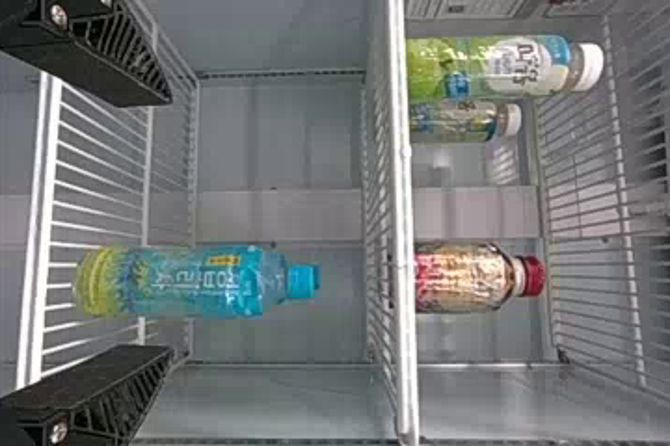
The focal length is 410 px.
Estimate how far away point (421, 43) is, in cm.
34.8
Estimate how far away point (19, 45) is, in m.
0.120
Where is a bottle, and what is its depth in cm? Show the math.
Pixel: (471, 277)
Opposite edges: (480, 244), (480, 311)
Size in pixels = 311 - 244 = 67 px
Physical size ≈ 5.9 cm
Depth = focal length · physical size / size in pixels = 410 · 5.9 / 67 = 36.1 cm
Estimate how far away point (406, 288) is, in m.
0.302
